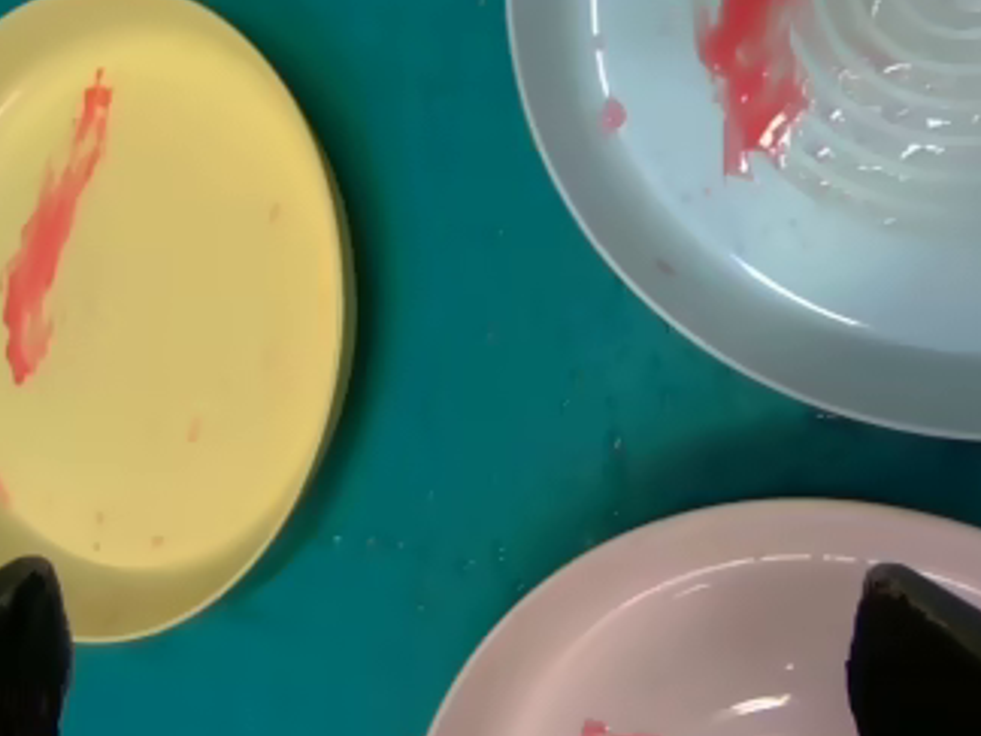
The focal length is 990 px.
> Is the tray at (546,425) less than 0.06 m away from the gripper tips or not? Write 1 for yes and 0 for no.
0
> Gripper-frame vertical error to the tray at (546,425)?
0.064 m down
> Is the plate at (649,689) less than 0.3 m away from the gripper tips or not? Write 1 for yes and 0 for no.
1
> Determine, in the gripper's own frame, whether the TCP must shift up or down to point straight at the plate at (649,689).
down
